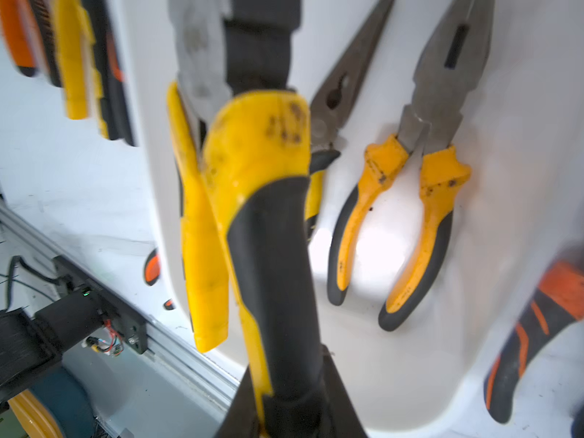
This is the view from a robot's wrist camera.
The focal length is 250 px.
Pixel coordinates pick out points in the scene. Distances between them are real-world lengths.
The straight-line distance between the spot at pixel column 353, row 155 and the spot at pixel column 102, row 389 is 0.71m.
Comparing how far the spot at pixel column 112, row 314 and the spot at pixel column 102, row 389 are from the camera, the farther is the spot at pixel column 102, row 389.
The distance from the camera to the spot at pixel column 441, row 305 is 0.15m.
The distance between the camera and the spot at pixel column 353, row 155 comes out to 0.14m.
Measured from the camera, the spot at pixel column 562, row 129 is 0.10m away.
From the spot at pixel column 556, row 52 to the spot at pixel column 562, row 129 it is 0.03m.
